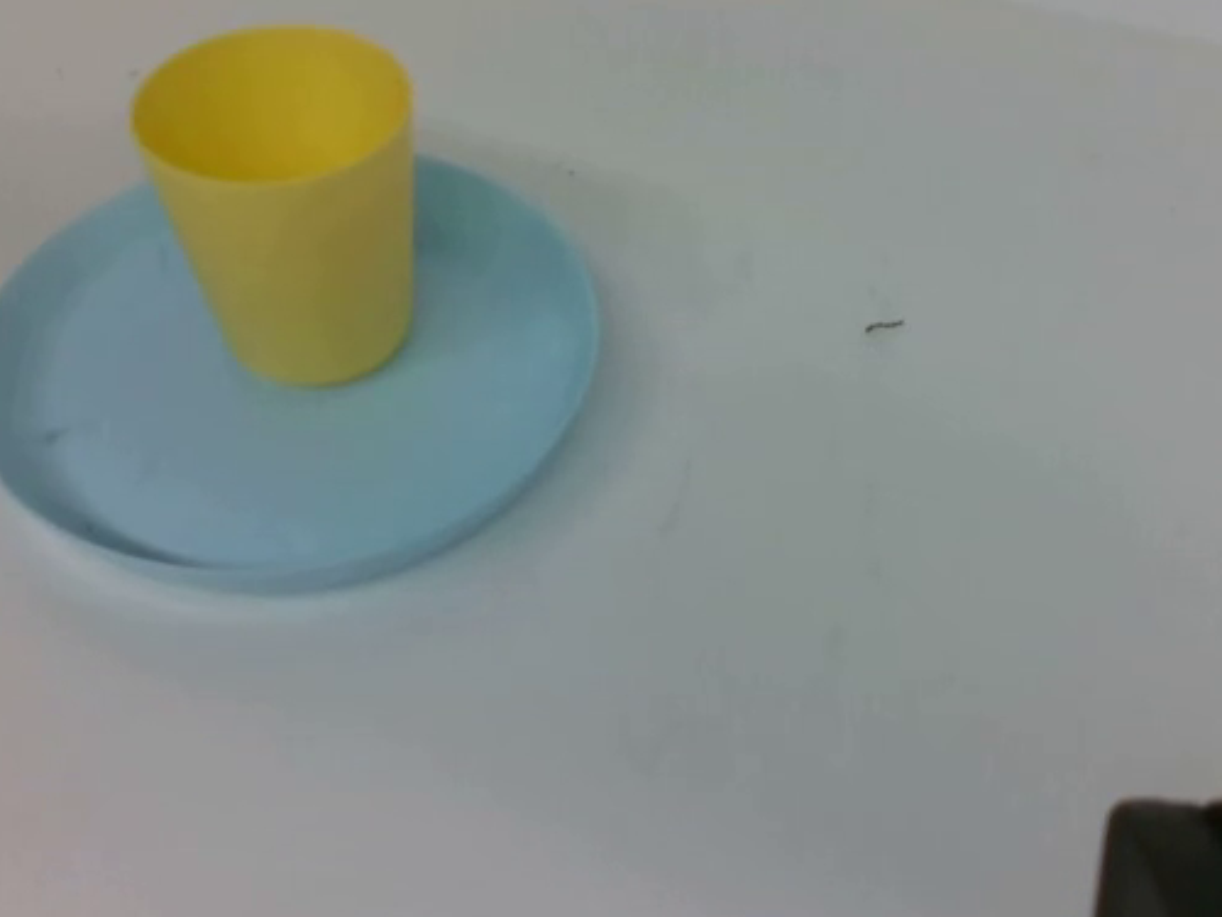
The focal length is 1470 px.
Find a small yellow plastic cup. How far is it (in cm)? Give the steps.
Position in the image: (272, 130)
Edge pixels: (272, 28), (272, 377)
Apparent size = 377 − 28 = 349 px
Physical size ≈ 10.1 cm
Depth = focal length × physical size ÷ apparent size = 1470 × 10.1 ÷ 349 = 42.5 cm
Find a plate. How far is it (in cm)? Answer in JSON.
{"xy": [201, 473], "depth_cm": 43.5}
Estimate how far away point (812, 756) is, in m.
0.370
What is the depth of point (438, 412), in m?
0.450
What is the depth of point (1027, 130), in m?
0.534
